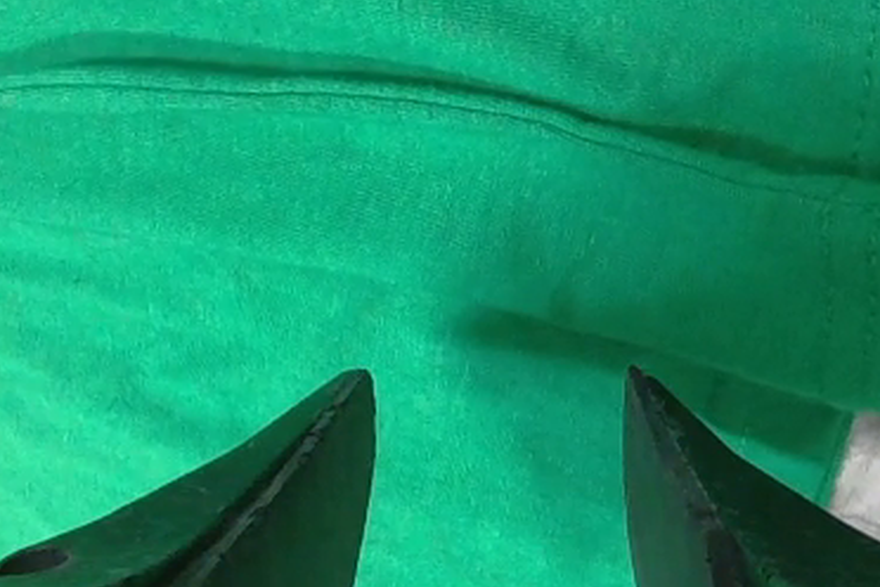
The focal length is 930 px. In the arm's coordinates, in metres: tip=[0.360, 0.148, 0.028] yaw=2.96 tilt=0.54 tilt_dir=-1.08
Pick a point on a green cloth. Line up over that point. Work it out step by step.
Green cloth: at (490, 60)
Spot straight below the gripper: (522, 357)
Offset right in the picture ≈ -0.003 m
Offset up in the picture ≈ 0.051 m
Picture right, in the arm's axes = (cos(yaw), sin(yaw)) = (cos(2.96), sin(2.96)) = (-0.984, 0.181)
Picture up, in the arm's axes = (-sin(yaw), cos(yaw)) = (-0.181, -0.984)
Move = offset right * picture right + offset up * picture up = -0.003 * (-0.984, 0.181) + 0.051 * (-0.181, -0.984) = (-0.006, -0.051) m
Goal = tip + move = (0.360, 0.148) + (-0.006, -0.051) = (0.354, 0.097) m
Length of the move = sqrt((-0.006)^2 + (-0.051)^2) = 0.051 m
Already lined up (within 0.02 m)? 0.051 >= 0.02, so no
